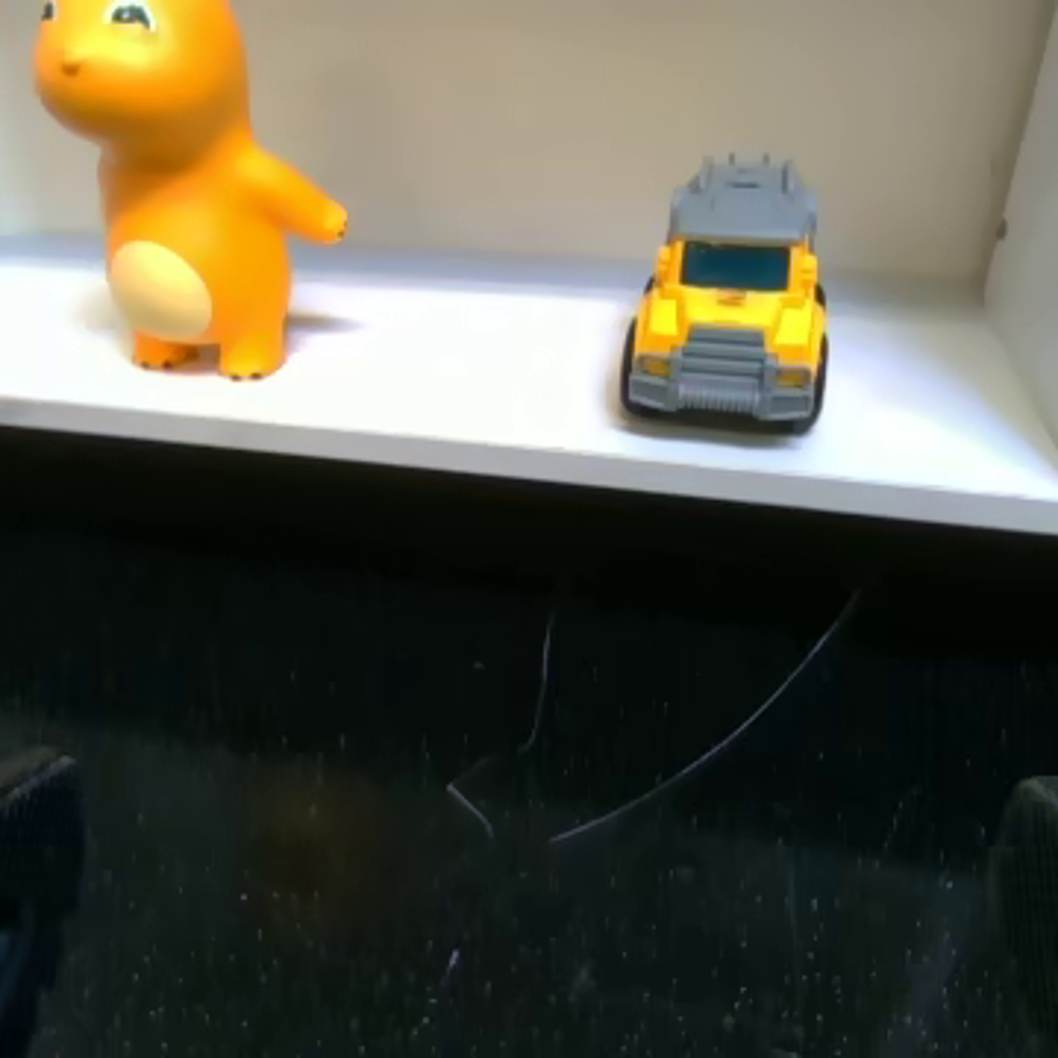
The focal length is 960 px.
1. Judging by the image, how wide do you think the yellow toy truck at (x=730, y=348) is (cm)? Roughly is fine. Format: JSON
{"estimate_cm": 5}
